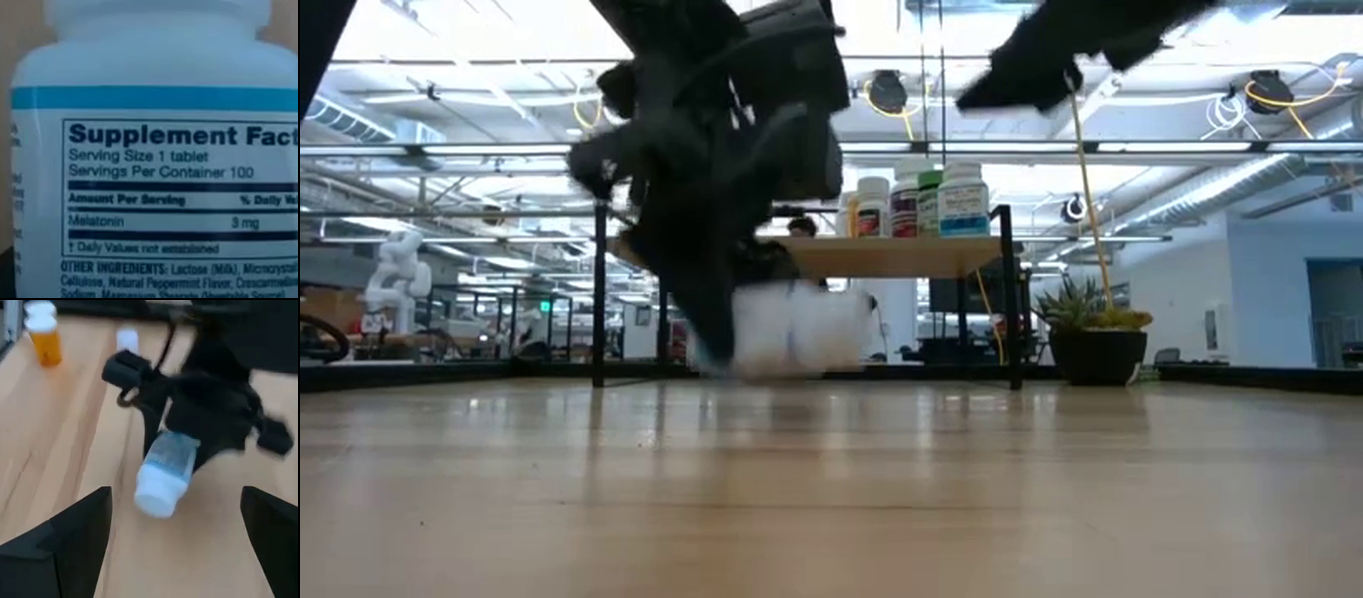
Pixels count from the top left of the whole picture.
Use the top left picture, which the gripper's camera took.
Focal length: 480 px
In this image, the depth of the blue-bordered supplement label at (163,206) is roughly 6.9 cm.
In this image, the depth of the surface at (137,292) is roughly 6.8 cm.
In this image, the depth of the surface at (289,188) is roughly 7.2 cm.
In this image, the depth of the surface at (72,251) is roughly 6.9 cm.
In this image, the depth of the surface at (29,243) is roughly 7.0 cm.
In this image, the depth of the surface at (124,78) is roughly 6.9 cm.
